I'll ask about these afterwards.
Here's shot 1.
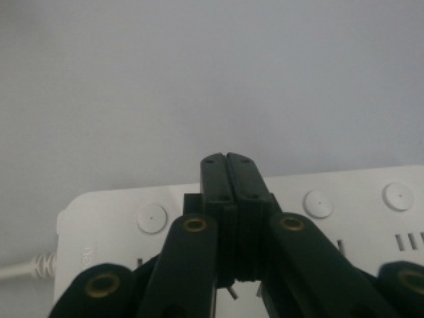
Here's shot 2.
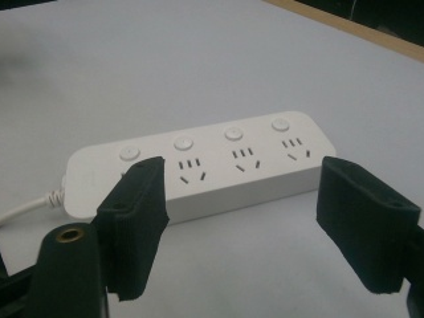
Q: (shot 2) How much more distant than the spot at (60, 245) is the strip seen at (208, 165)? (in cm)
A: 15.2 cm
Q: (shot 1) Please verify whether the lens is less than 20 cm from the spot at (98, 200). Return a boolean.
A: True
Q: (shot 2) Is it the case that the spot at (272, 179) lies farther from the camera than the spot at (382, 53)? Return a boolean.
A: False
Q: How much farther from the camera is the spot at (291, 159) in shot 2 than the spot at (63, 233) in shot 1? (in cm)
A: 8.3 cm
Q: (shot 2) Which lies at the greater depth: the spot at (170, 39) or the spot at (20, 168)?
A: The spot at (170, 39)
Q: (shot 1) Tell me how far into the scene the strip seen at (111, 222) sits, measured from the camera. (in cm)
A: 14.0 cm
